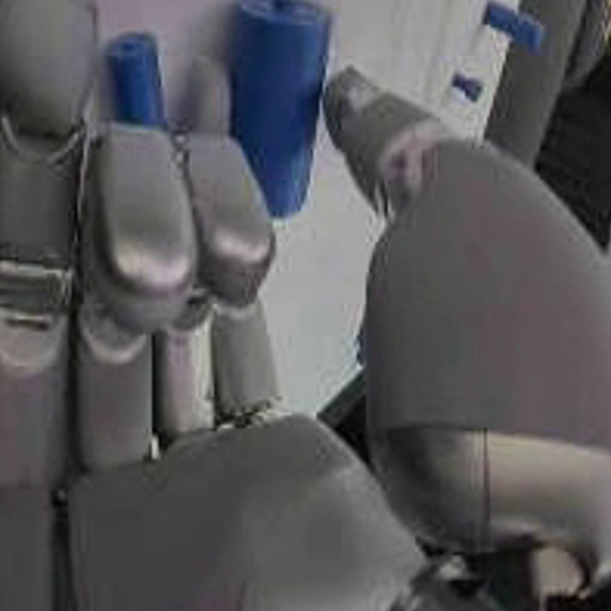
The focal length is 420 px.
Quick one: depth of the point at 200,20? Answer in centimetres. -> The point at 200,20 sits about 11.8 centimeters away.
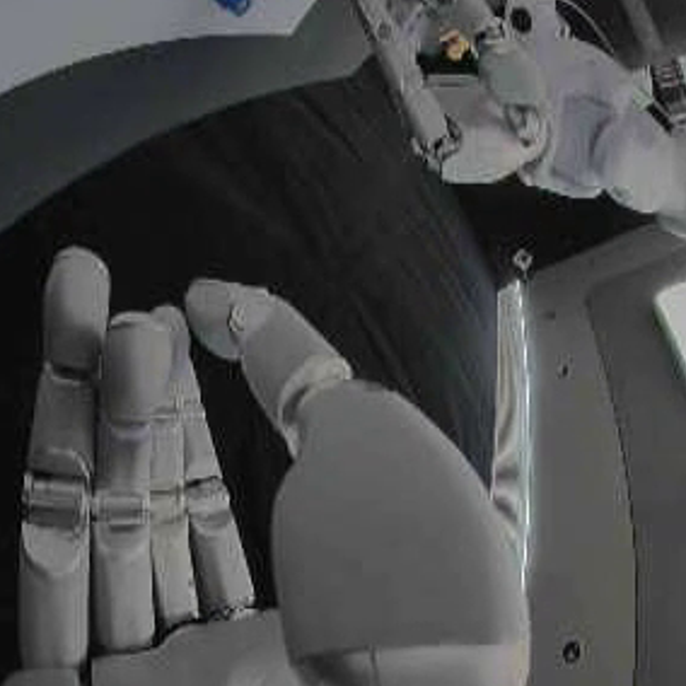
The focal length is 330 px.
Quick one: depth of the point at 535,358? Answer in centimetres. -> The point at 535,358 sits about 253.1 centimeters away.
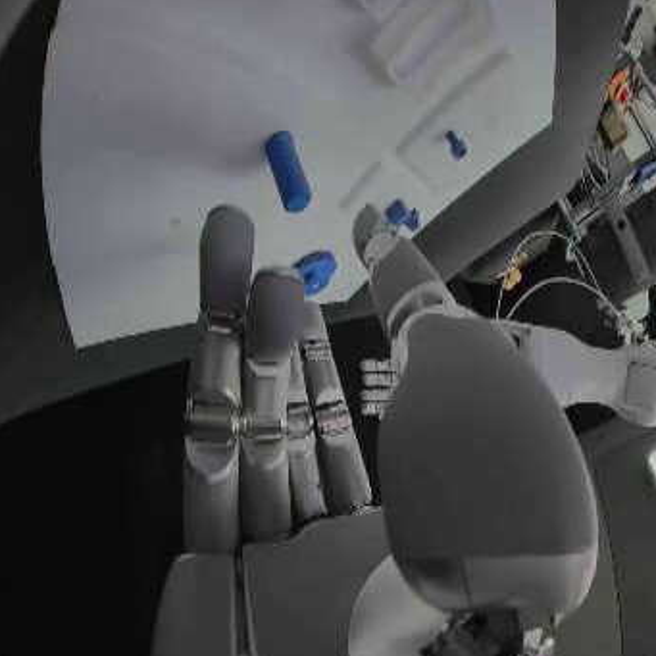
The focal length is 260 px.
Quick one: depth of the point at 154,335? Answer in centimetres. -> The point at 154,335 sits about 27.0 centimeters away.
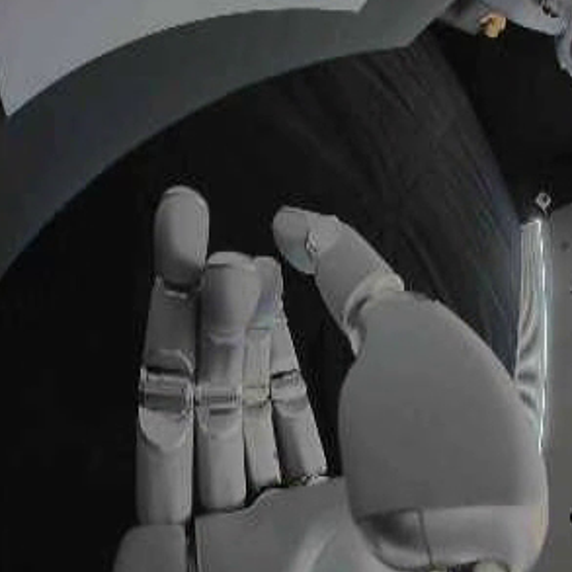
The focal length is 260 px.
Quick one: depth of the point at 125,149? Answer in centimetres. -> The point at 125,149 sits about 22.1 centimeters away.
